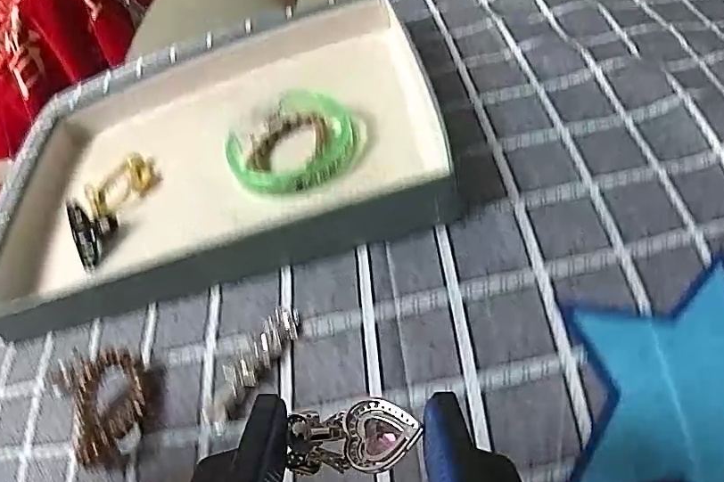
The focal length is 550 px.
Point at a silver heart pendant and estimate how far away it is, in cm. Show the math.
Position in the image: (383, 431)
Endpoints: (348, 461), (401, 408)
Span in the image = sqrt((401 - 348)^2 + (461 - 408)^2) = 75 px
Real span ≈ 1.8 cm
Depth = focal length * real span / span in the image = 550 * 1.8 / 75 = 13.2 cm
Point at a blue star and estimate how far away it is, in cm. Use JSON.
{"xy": [701, 407], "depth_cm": 17.4}
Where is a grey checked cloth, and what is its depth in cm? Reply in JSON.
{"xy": [651, 110], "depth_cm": 26.5}
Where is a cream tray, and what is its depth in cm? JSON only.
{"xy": [190, 199], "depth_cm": 32.4}
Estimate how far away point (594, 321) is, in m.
0.209
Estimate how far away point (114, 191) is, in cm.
35.8
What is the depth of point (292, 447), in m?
0.125
